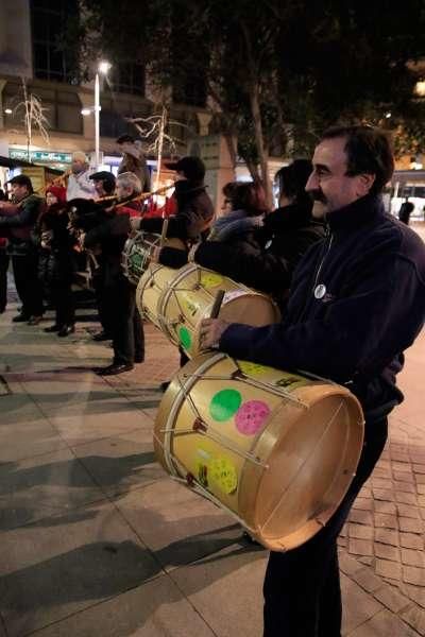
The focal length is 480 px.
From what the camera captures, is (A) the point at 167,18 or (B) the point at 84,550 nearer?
(B) the point at 84,550

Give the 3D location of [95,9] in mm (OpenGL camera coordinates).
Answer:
(-3116, 8220, -12820)

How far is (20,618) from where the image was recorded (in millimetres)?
2262

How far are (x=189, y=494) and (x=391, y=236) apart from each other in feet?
7.71

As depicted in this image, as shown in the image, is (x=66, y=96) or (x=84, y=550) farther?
(x=66, y=96)

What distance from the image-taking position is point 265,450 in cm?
147

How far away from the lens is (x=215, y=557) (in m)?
2.69

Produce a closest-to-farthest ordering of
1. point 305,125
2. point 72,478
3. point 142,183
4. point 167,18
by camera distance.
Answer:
point 72,478 → point 142,183 → point 167,18 → point 305,125

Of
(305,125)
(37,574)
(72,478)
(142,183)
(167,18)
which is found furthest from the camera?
(305,125)

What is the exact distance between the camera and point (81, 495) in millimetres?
3188

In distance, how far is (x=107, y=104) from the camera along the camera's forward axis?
33219 millimetres

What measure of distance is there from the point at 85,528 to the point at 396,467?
2.35m

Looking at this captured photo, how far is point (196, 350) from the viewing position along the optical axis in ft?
8.23

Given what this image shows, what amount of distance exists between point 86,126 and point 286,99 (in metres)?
21.8

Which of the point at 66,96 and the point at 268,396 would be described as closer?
the point at 268,396

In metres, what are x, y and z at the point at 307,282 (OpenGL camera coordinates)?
(0.36, 0.13, -1.82)

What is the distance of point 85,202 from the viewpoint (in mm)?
5508

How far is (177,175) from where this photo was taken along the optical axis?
474 cm

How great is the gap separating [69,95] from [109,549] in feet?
113

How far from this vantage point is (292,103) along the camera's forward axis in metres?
13.7

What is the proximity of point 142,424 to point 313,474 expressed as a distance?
8.71 feet

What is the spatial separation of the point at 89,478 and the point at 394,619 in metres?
2.06

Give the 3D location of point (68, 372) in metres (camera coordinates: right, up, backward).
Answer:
(-1.60, -0.60, -5.36)
